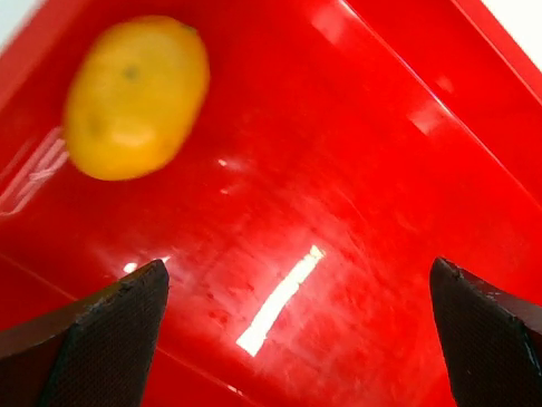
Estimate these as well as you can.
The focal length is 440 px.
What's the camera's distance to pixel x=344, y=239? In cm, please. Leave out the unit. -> 29.2
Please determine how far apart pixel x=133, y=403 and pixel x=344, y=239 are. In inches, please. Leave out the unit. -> 7.7
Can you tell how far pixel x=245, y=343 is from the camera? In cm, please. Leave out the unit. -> 28.9
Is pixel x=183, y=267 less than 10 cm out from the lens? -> no
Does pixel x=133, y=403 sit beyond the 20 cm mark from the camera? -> no
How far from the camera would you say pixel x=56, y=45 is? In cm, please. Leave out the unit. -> 18.5
